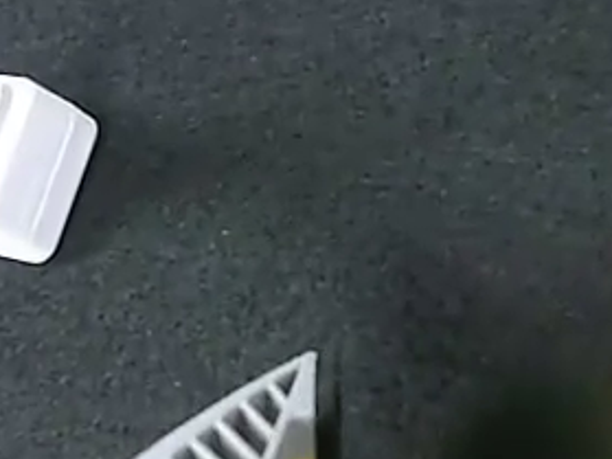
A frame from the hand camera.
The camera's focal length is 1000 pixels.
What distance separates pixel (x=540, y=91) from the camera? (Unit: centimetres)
It's about 15.5 centimetres away.
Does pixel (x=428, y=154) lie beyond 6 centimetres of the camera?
yes
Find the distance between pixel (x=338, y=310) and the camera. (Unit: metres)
0.153 metres.
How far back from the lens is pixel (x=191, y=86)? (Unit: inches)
Its depth is about 7.4 inches.
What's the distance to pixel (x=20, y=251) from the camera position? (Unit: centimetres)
Maybe 17.4 centimetres.
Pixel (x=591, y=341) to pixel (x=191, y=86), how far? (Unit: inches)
3.6 inches
